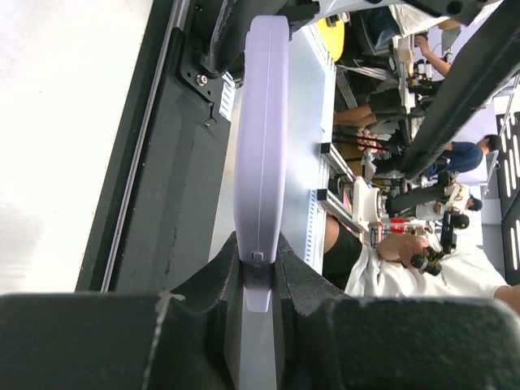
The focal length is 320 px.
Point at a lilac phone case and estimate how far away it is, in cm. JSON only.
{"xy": [262, 127], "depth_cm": 7.9}
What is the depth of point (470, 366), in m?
0.030
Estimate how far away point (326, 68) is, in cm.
88.3
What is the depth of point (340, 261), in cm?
104.0
